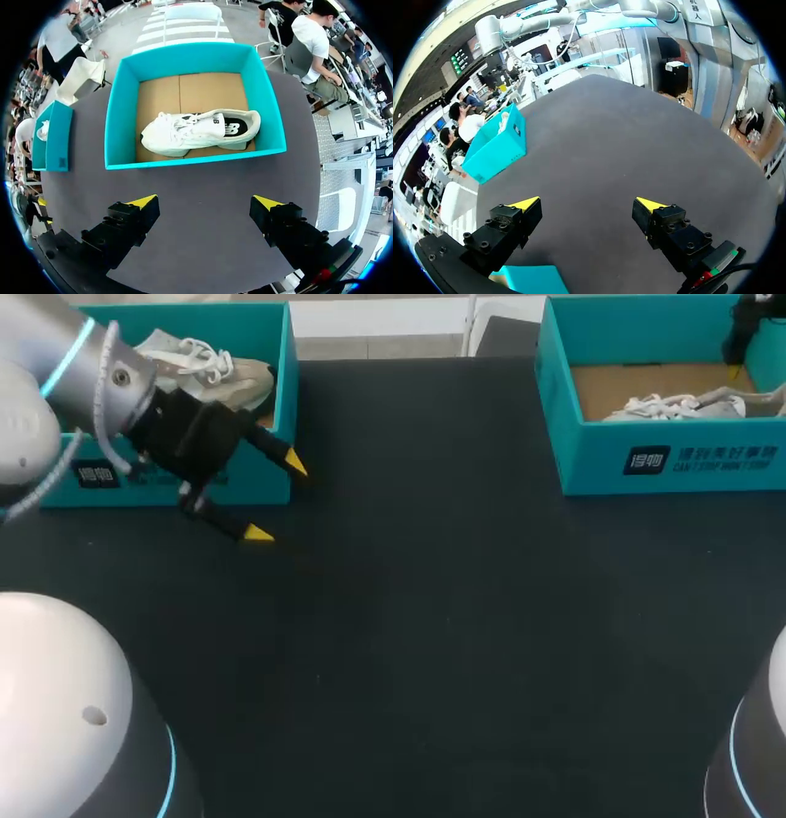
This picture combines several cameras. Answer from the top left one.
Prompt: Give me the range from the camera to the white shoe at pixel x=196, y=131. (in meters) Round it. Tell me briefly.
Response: The range from the camera to the white shoe at pixel x=196, y=131 is 0.26 m.

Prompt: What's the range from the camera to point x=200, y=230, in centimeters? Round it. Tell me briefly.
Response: In camera coordinates, point x=200, y=230 has a depth of 33 cm.

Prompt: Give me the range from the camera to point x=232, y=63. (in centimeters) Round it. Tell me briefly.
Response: The camera sees point x=232, y=63 at a depth of 33 cm.

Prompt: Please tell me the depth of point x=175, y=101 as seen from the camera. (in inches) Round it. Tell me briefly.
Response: The estimated depth of point x=175, y=101 from the camera is 14 in.

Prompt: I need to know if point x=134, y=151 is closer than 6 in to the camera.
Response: No

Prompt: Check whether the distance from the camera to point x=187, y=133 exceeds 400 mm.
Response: No

